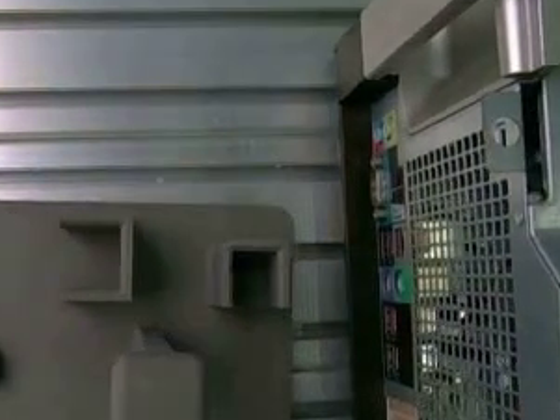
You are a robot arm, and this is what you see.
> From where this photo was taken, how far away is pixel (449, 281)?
28.7 centimeters
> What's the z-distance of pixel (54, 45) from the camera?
36.2 centimeters
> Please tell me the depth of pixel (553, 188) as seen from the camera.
23.3 centimeters
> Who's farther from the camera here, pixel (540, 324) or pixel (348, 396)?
pixel (348, 396)
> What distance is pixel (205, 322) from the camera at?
35.8 centimeters
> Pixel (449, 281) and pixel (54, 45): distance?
21.9 centimeters
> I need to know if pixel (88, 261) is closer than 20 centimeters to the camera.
no
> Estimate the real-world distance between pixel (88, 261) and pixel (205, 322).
6.4 centimeters
